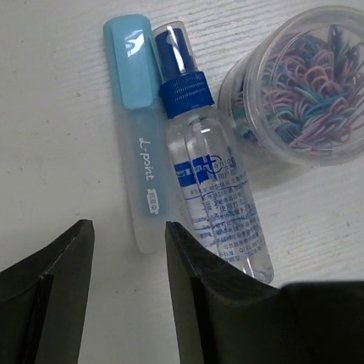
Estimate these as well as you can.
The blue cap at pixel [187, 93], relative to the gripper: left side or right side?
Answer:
In the photo, the blue cap at pixel [187, 93] is found to the right of the gripper.
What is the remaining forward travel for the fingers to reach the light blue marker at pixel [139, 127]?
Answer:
Along the gripper's pointing direction, the light blue marker at pixel [139, 127] lies ahead of the fingertips by 4.4 centimeters.
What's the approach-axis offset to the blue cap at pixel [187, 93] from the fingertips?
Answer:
Along where the gripper points, the separation between its tips and the blue cap at pixel [187, 93] is 4.7 centimeters.
